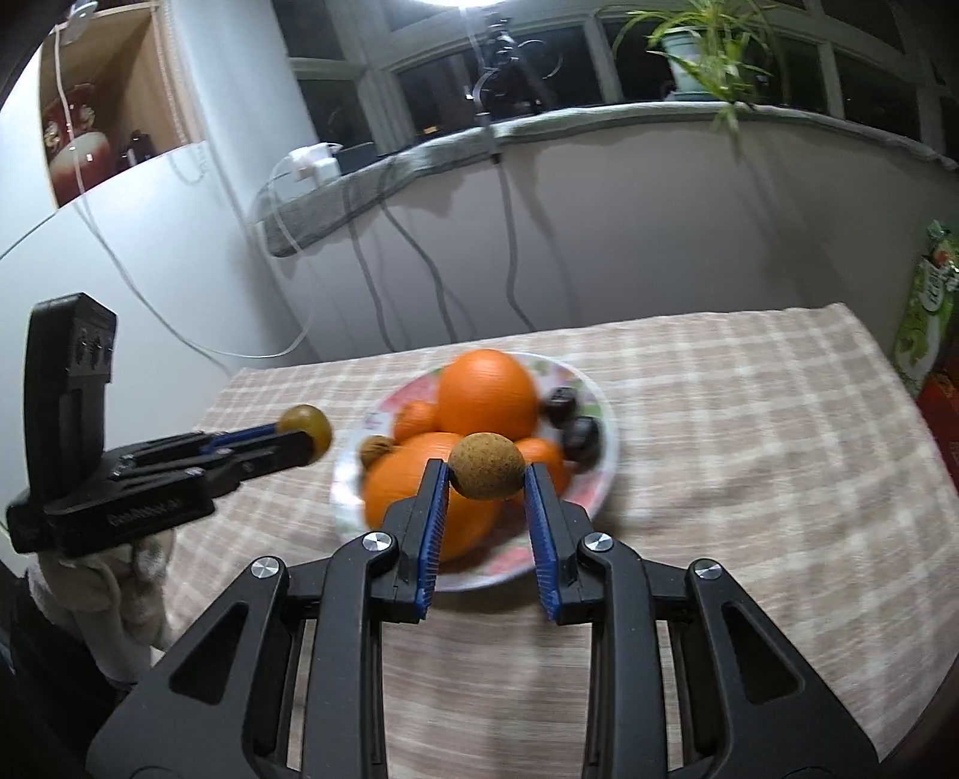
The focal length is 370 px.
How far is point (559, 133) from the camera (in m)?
0.361
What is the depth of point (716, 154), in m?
0.324
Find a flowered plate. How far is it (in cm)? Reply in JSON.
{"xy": [504, 555], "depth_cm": 16.5}
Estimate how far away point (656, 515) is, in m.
0.178
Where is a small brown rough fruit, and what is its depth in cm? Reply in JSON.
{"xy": [487, 466], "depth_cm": 12.4}
